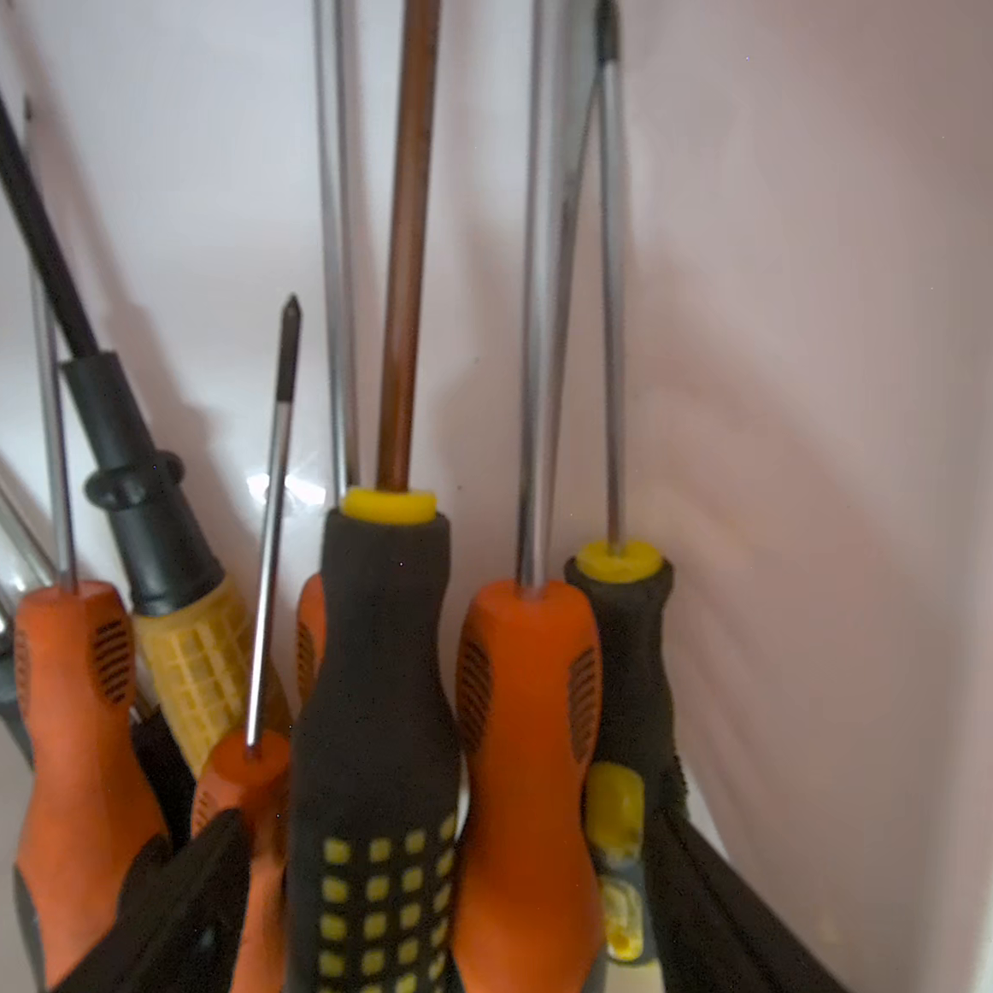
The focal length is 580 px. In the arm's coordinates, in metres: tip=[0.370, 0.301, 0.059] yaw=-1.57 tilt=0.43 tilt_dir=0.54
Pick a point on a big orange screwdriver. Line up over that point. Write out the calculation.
Big orange screwdriver: pixel (529, 959)
Where the gripper would land: (465, 840)
Gap right in the picture ≈ 0.012 m
Gap up in the picture ≈ -0.011 m
Picture right, in the arm's axes = (cos(yaw), sin(yaw)) = (cos(-1.57), sin(-1.57)) = (0.001, -1.000)
Picture up, in the arm's axes = (-sin(yaw), cos(yaw)) = (1.000, 0.001)
Move = gap right × picture right + gap up × picture up = 0.012 × (0.001, -1.000) + (-0.011) × (1.000, 0.001) = (-0.011, -0.012) m
Target = tip + move = (0.370, 0.301) + (-0.011, -0.012) = (0.359, 0.289) m
Distance to move = √((-0.011)² + (-0.012)²) = 0.016 m
Lined up before moving (within 0.02 m)? 0.016 < 0.02, so yes
